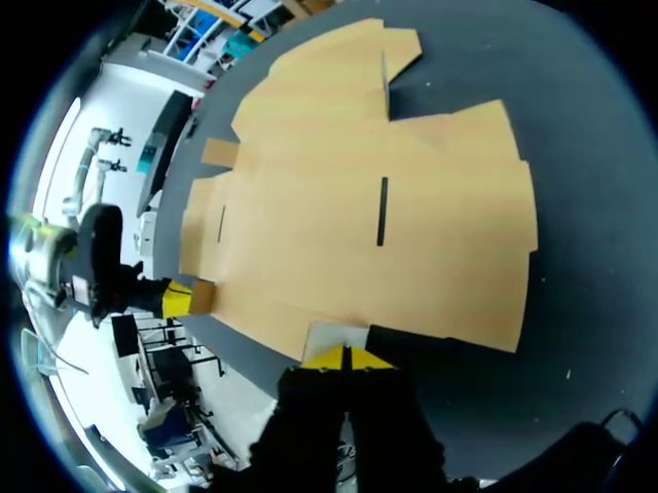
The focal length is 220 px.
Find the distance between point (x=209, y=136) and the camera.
It's about 30.2cm away.
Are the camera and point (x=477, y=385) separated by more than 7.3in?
no
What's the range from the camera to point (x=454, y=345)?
About 10.0cm from the camera.
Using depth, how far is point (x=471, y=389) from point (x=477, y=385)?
Looks like 0.4cm.
